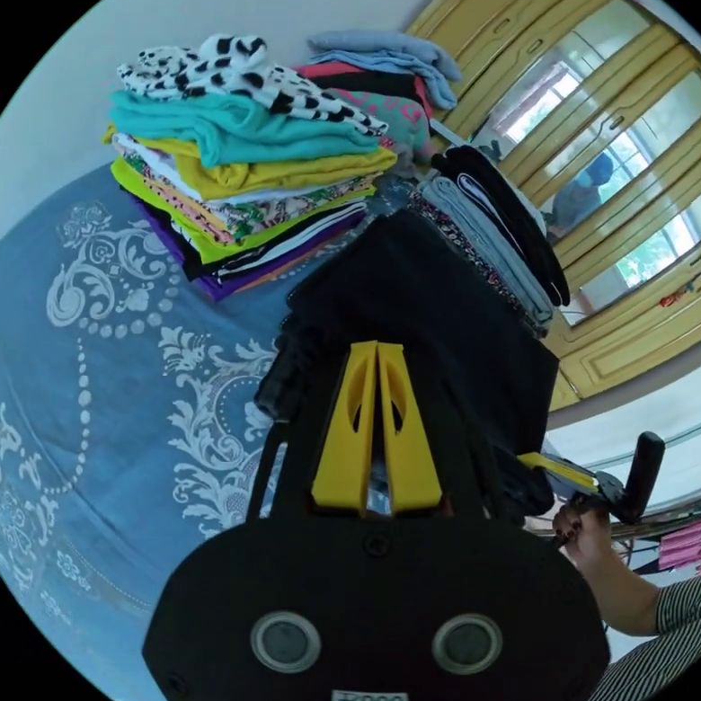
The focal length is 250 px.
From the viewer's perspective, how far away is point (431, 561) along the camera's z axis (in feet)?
0.137

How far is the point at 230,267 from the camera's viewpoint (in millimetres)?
661

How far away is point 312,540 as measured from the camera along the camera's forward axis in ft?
0.158

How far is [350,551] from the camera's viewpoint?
0.046 m

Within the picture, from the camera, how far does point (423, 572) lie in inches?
1.57

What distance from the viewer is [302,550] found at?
0.047 metres

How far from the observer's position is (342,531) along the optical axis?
0.050 m
